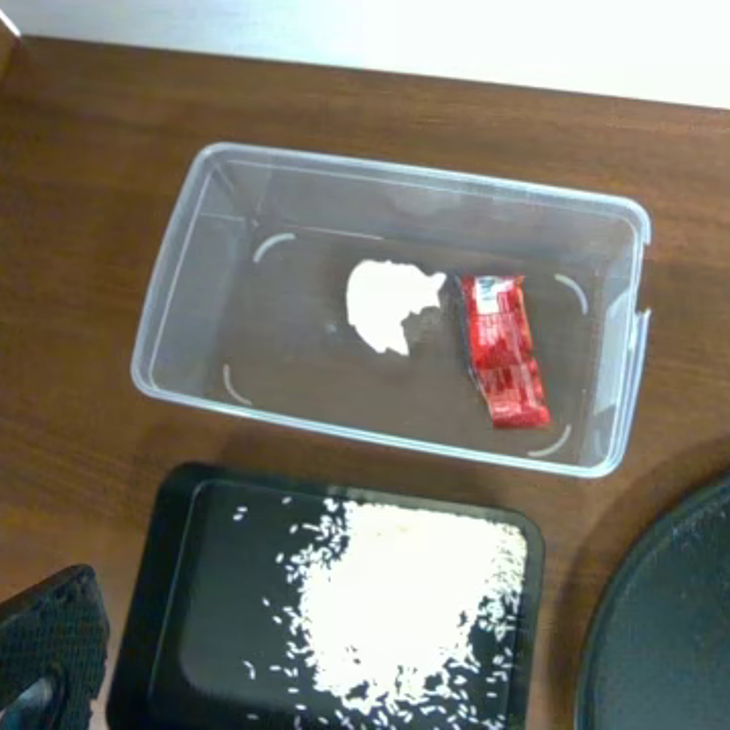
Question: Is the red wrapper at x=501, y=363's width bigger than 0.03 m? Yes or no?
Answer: Yes

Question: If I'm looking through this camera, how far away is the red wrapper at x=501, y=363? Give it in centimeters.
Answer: 49.8

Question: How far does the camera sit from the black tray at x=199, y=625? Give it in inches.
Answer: 18.5

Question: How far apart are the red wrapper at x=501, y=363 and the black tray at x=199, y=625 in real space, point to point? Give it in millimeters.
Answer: 290

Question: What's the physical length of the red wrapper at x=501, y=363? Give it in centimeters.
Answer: 11.7

